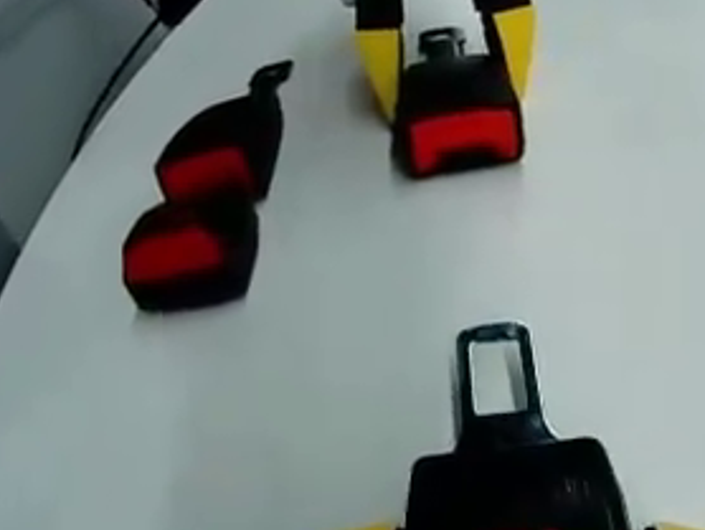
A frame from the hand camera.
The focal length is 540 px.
Q1. Checking: how far is the surface at <59, 414> from my camera right now in cm?
A1. roughly 19.7 centimetres

Q2. Checking: how far is the surface at <627, 8> from my camera right now in cm?
A2. roughly 32.1 centimetres

Q3. Checking: how far is the surface at <409, 204> from my camera right now in cm?
A3. roughly 22.1 centimetres

